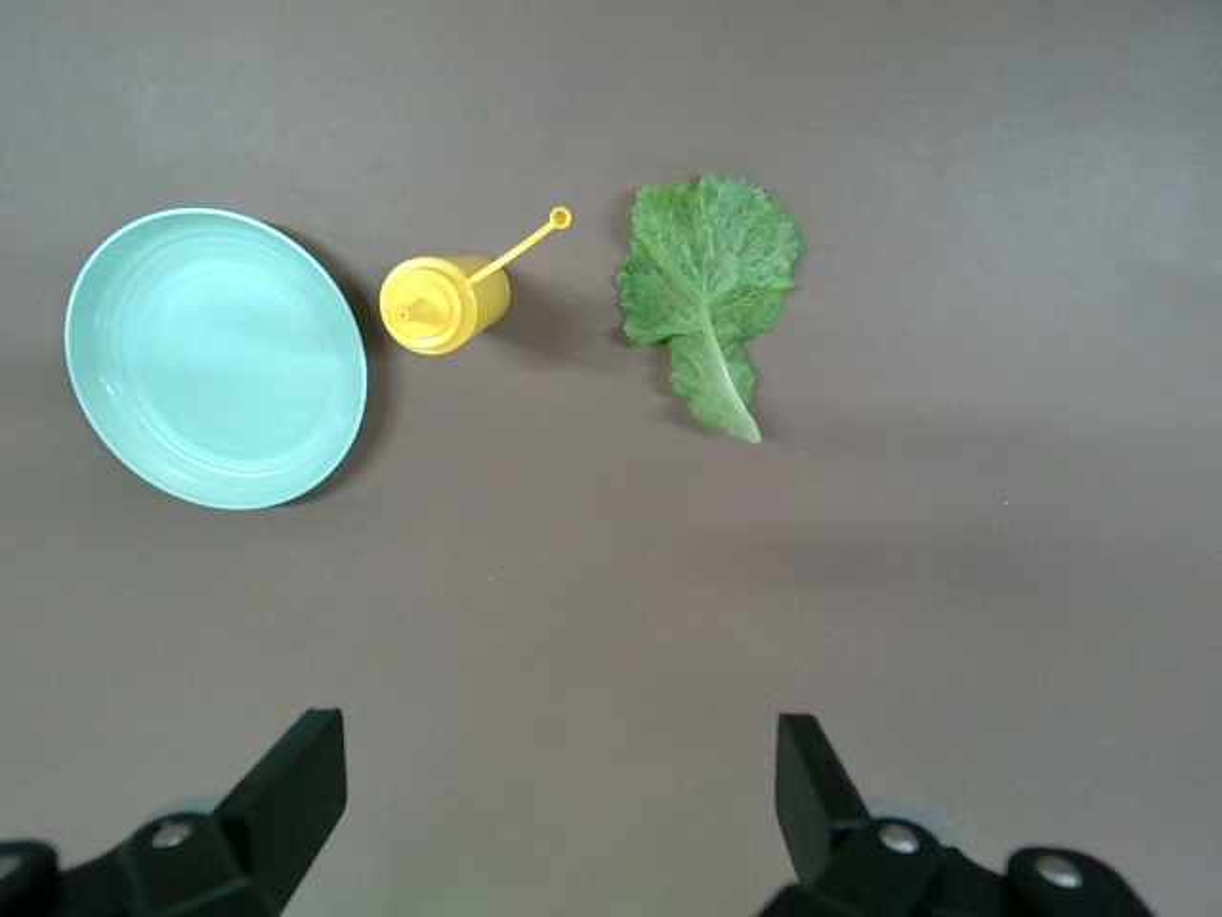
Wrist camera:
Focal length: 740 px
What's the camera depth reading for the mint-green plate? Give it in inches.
19.5 inches
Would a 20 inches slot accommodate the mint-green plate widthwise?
Yep
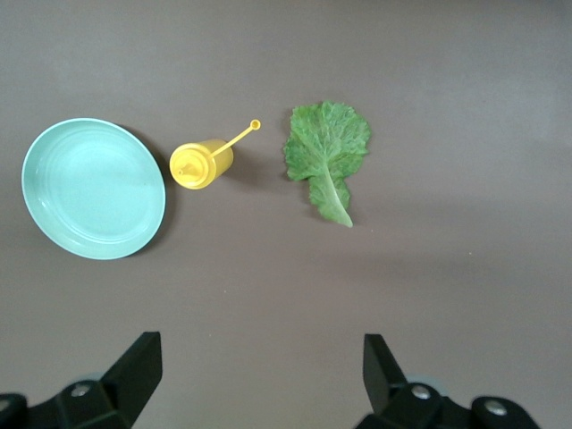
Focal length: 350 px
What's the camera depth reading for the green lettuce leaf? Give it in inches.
18.3 inches
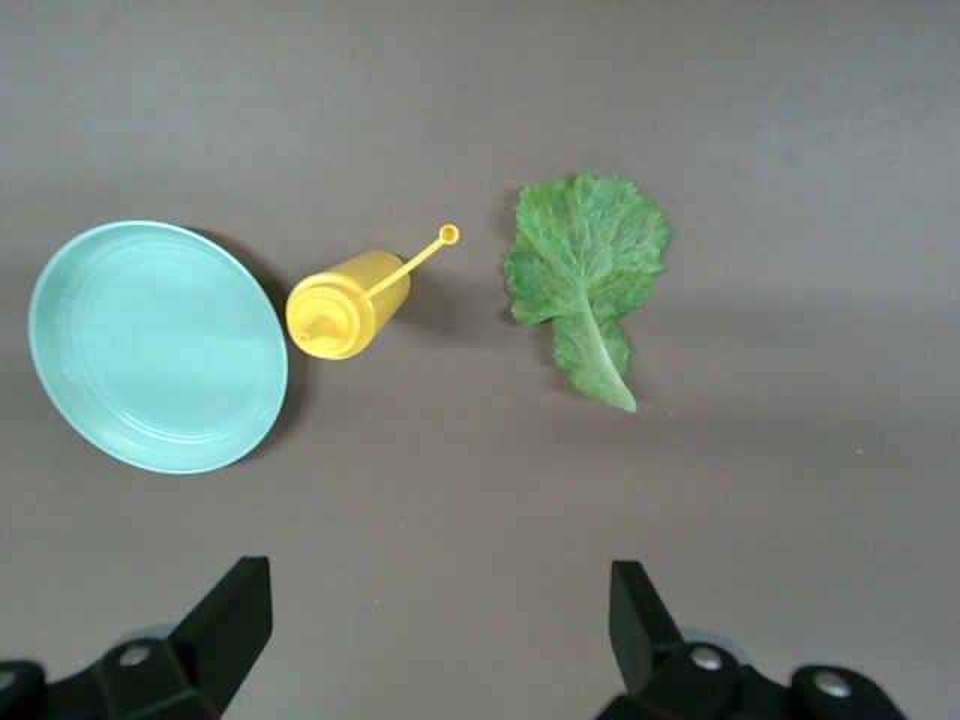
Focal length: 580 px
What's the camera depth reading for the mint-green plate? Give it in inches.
17.9 inches
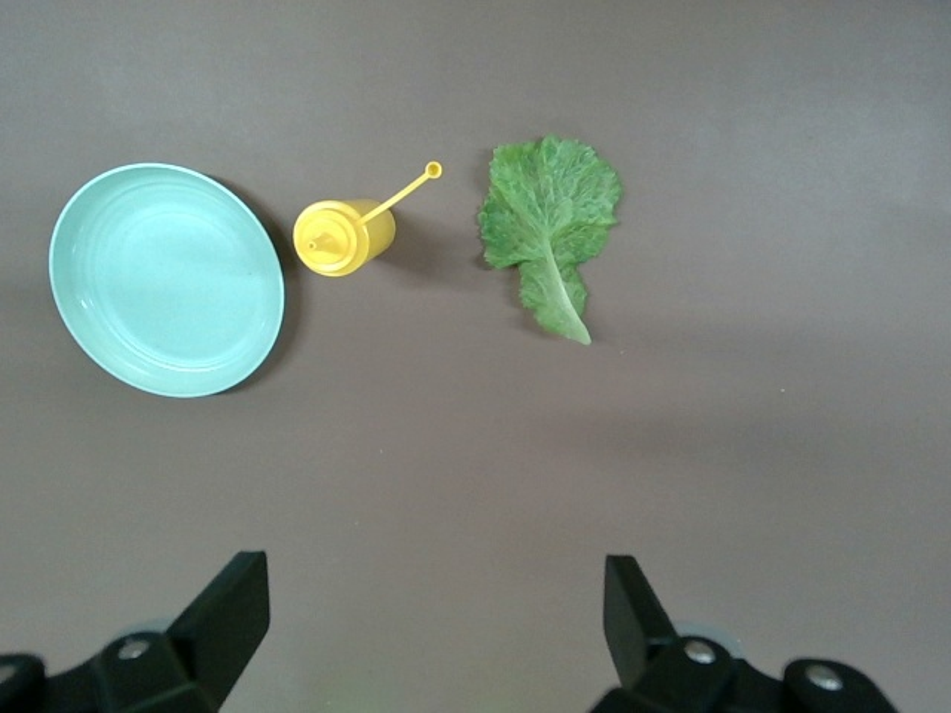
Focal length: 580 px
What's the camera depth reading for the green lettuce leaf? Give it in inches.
18.5 inches
